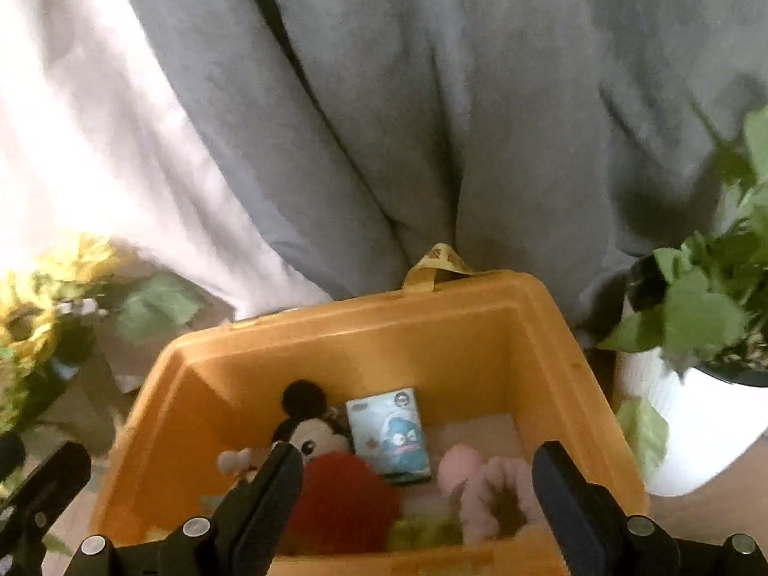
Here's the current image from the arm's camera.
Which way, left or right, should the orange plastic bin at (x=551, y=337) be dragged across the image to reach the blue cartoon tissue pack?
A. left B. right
A. left
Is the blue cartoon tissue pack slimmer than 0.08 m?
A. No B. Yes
B. Yes
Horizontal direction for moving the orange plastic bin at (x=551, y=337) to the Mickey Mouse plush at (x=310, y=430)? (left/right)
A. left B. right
A. left
